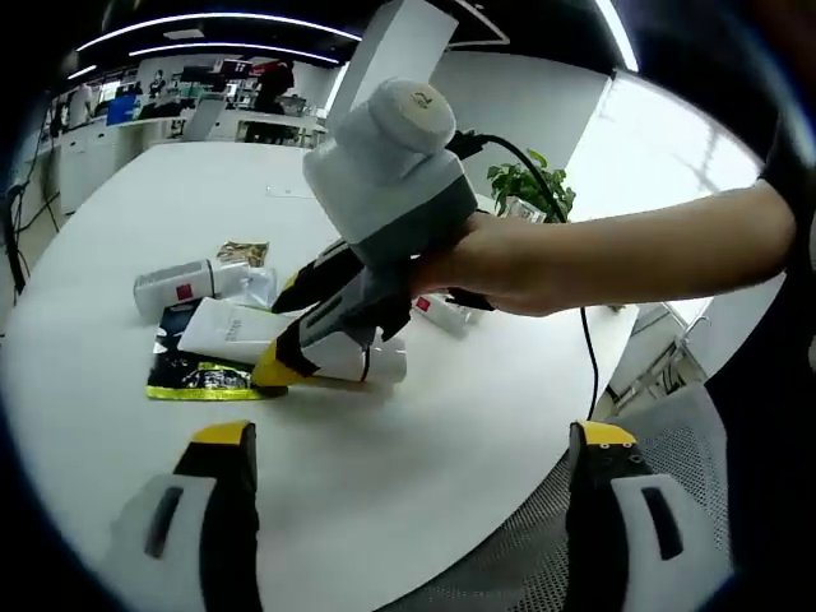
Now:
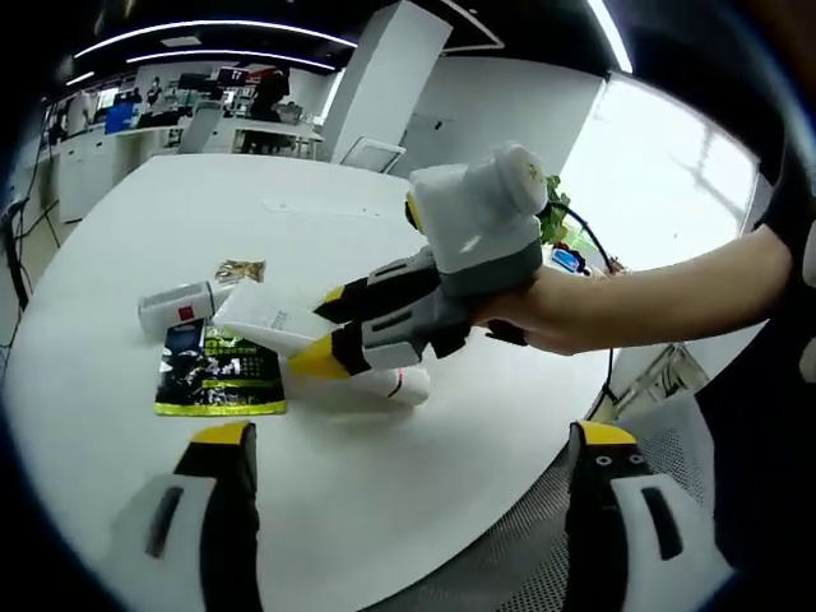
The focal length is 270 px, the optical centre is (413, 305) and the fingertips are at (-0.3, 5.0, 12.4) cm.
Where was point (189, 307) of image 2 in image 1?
[187, 286]
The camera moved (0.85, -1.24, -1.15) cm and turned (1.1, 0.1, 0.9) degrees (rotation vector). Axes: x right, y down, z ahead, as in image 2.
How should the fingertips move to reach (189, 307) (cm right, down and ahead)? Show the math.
Same point in image 1: (187, 286)
Lens distortion: too large to triangulate
Depth by eye ≈ 18.8 cm
Right of the camera ≈ -21.1 cm
Down from the camera ≈ 0.2 cm
From the fingertips = (right, down, depth) - fingertips = (-21.1, 0.2, 18.8) - (-0.3, 5.0, 12.4) = (-20.8, -4.8, 6.4) cm
Between the fingers? no
